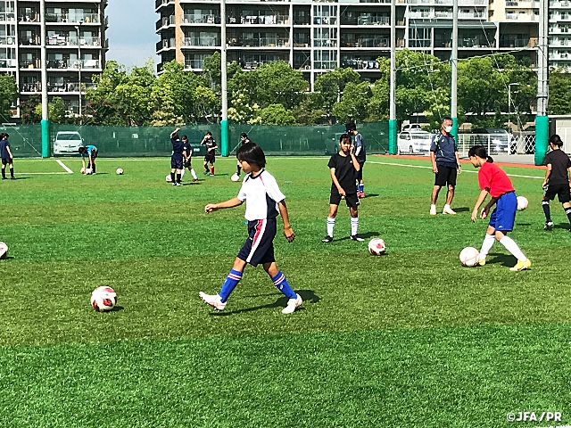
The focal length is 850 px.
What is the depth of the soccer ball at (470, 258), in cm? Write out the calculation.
Endpoints: (469, 246), (469, 267)
Actual size ≈ 27.8 cm
Size in the image = 267 − 246 = 21 px
Distance = focal length × actual size / size in the image = 850 × 27.8 / 21 = 1125.2 cm
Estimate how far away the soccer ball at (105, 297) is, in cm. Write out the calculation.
Endpoints: (90, 298), (117, 298)
Actual size ≈ 27.5 cm
Size in the image = 117 − 90 = 27 px
Distance = focal length × actual size / size in the image = 850 × 27.5 / 27 = 865.7 cm
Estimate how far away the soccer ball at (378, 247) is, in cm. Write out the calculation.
Endpoints: (367, 246), (386, 246)
Actual size ≈ 27.0 cm
Size in the image = 386 − 367 = 19 px
Distance = focal length × actual size / size in the image = 850 × 27.0 / 19 = 1207.9 cm
